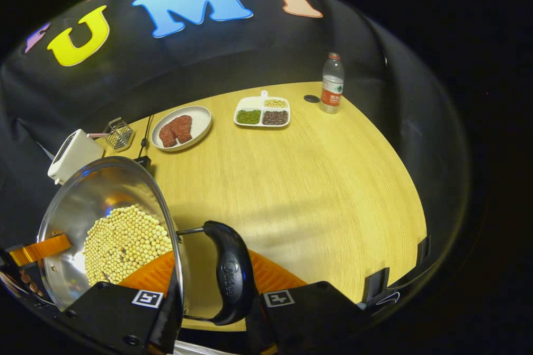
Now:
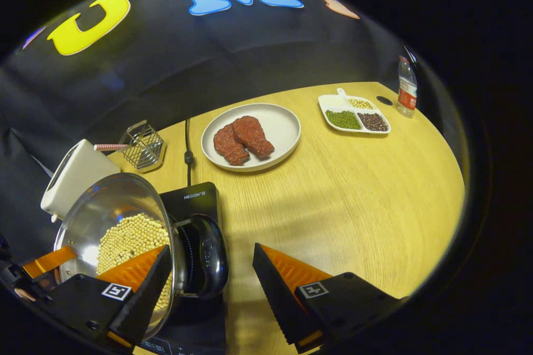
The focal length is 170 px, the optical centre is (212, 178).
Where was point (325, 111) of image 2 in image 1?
[239, 110]
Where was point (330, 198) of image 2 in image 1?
[212, 168]
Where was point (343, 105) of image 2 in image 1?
[257, 105]
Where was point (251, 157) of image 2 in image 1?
[177, 142]
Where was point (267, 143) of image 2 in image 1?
[187, 134]
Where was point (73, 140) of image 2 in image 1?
[71, 129]
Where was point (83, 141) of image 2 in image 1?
[79, 130]
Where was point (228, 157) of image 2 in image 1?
[164, 142]
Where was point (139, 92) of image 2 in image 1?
[118, 96]
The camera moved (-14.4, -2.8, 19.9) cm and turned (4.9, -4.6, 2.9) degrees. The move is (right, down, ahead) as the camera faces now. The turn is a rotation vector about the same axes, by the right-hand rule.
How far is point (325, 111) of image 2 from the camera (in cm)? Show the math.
Match in image 1: (239, 110)
Lens distortion: too large to triangulate
Estimated depth: about 29.8 cm
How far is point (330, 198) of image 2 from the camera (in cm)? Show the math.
Match in image 1: (212, 168)
Lens distortion: too large to triangulate
Estimated depth: about 21.1 cm
